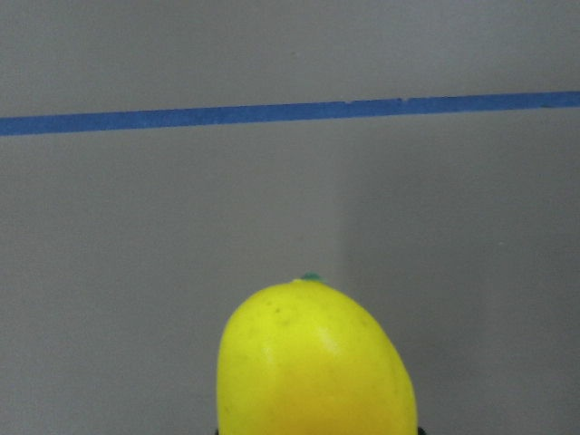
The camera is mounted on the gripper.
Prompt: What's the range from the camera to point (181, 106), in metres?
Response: 0.237 metres, roughly.

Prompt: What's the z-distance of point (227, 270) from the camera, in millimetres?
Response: Estimated at 235 millimetres.

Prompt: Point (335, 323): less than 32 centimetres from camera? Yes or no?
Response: Yes

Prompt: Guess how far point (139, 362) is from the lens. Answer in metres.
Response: The camera is 0.229 metres from point (139, 362).

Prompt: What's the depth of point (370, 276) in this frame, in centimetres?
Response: Around 24.0 centimetres.

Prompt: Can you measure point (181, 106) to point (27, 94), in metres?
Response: About 0.084 metres, straight-line.

